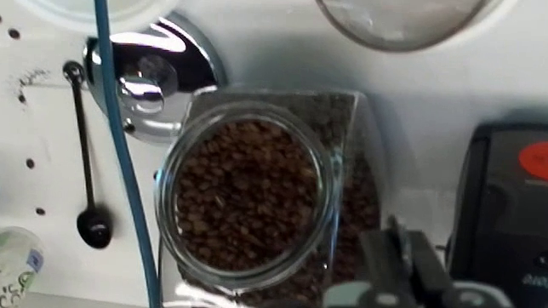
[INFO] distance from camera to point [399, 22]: 47.1 centimeters
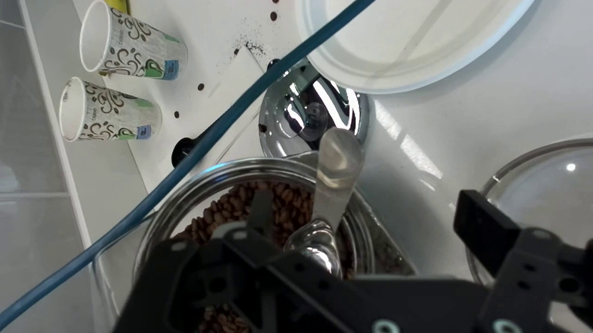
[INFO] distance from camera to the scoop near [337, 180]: 17.8 centimeters
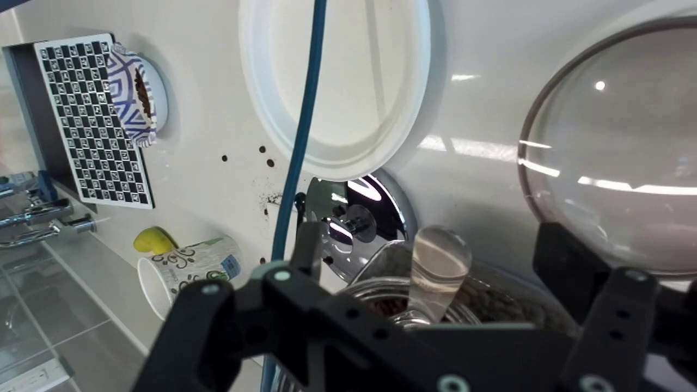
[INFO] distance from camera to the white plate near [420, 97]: 29.0 centimeters
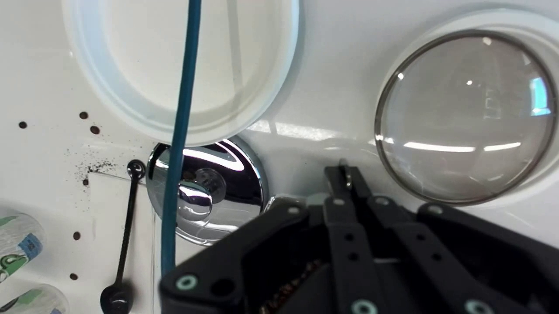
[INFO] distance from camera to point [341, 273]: 8.0 centimeters
